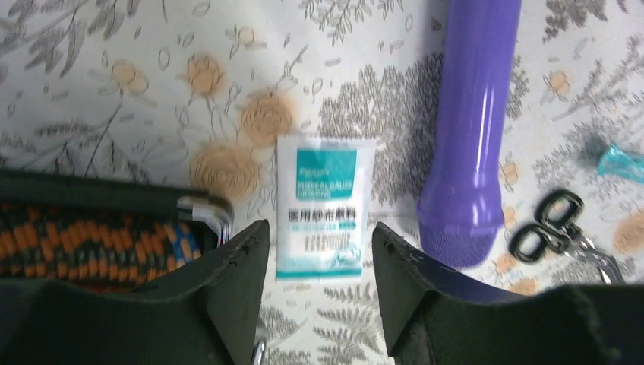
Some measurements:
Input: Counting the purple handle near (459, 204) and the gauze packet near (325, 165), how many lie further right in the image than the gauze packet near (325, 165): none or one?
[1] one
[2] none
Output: [1] one
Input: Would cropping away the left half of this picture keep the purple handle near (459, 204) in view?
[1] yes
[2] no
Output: [1] yes
